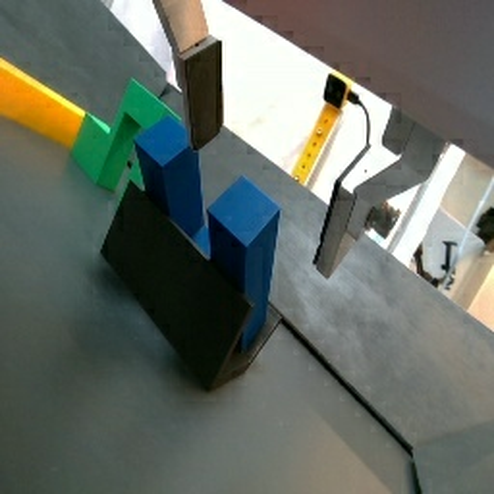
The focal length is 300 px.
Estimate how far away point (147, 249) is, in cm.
21.1
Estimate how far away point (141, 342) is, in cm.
17.8
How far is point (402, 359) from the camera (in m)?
0.385
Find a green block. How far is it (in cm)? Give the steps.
Location: (103, 151)
Edge pixels: (84, 169), (152, 95)
Size in pixels = sqrt((152 - 84)^2 + (169 - 95)^2) = 100 px
True size: about 11.0 cm
Depth = focal length * true size / size in pixels = 300 * 11.0 / 100 = 33.0 cm
